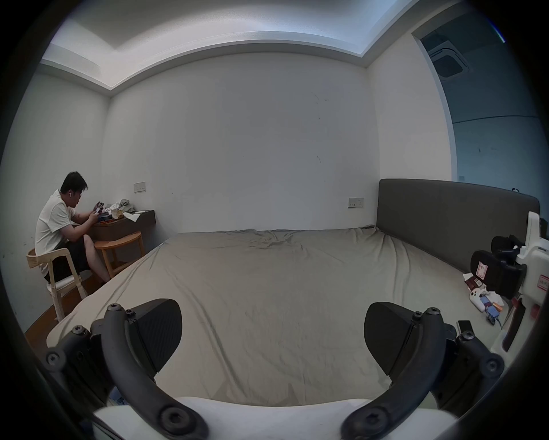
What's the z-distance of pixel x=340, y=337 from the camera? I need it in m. 0.375 metres.
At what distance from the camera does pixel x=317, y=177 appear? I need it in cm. 138.8 centimetres.
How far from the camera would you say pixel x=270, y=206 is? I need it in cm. 142.1 centimetres.
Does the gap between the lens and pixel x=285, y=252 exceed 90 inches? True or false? False.
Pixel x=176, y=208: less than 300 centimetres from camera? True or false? True.
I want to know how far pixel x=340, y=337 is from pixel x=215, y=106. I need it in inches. 69.5 inches.
